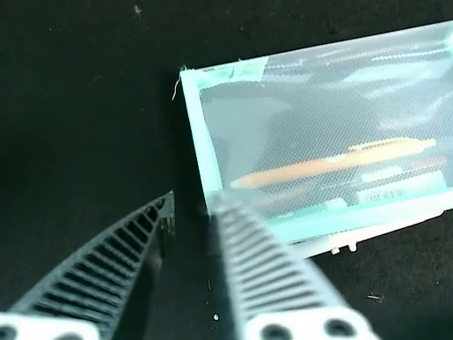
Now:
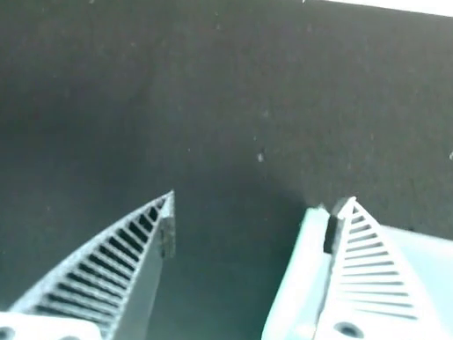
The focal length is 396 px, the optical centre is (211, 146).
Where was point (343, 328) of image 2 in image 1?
on the gripper
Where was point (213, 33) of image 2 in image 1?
out of view
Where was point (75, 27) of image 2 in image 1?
out of view
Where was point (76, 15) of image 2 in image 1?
out of view
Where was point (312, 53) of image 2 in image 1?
out of view
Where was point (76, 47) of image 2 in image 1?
out of view
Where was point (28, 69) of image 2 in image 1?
out of view
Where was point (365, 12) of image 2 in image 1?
out of view
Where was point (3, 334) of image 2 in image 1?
on the gripper
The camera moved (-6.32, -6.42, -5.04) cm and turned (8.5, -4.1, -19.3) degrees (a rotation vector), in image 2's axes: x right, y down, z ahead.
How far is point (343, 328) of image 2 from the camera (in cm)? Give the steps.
Same point in image 1: it moves with the camera, so can't triangulate
Depth by eye ≈ 7.7 cm
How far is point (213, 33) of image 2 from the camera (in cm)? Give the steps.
Same point in image 1: out of view, so can't triangulate
Depth by eye ≈ 44.3 cm
